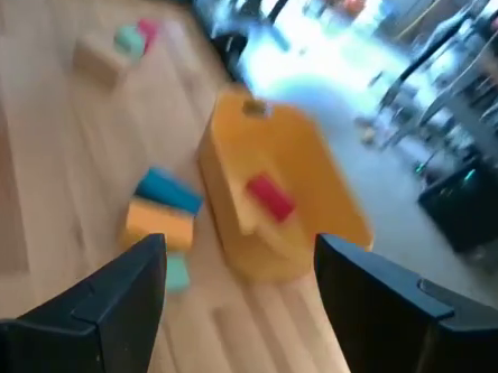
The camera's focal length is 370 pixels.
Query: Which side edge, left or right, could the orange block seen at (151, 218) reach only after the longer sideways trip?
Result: Right.
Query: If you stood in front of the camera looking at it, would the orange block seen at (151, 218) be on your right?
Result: Yes.
